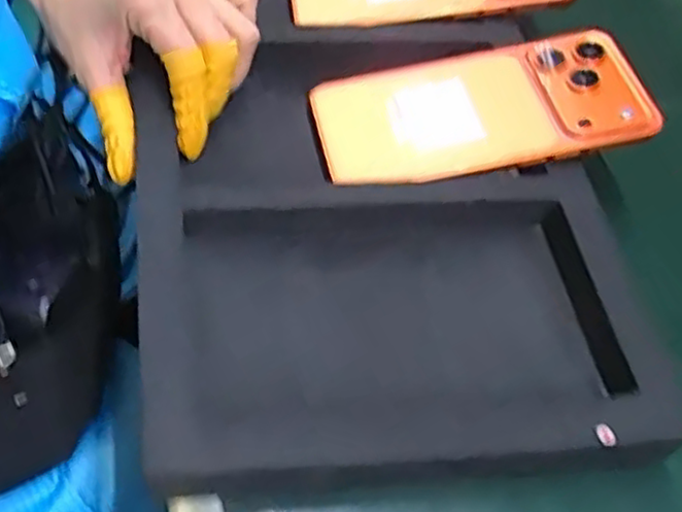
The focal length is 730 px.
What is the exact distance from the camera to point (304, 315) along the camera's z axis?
331 mm

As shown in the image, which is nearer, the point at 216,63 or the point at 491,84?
the point at 216,63

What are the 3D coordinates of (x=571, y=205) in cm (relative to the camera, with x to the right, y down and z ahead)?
(10.8, -2.4, 36.0)

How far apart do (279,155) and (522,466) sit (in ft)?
0.615

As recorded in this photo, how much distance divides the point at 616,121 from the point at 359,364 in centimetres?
17.5

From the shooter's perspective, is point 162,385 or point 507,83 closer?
point 162,385

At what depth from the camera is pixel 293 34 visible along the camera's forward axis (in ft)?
1.400

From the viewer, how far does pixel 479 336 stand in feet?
1.112

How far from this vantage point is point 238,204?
0.342m

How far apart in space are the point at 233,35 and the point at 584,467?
247mm

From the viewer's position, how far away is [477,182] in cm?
37.0

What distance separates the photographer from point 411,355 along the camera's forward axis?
33.4 cm

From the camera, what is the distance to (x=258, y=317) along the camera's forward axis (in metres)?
0.321

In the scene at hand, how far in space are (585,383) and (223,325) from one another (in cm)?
15.9

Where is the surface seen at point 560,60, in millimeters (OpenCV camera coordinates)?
(112, -101, 395)

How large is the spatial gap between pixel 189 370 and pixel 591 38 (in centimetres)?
27.4

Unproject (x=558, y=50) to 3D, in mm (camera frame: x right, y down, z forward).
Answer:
(113, -107, 400)

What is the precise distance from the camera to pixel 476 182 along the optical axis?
0.370 m

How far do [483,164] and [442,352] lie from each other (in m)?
0.102

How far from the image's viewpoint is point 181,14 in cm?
33.7

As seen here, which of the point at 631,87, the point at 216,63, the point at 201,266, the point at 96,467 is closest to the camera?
the point at 201,266

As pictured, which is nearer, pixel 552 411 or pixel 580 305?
pixel 552 411

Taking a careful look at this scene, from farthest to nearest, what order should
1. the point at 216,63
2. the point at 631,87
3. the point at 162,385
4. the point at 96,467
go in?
the point at 96,467
the point at 631,87
the point at 216,63
the point at 162,385
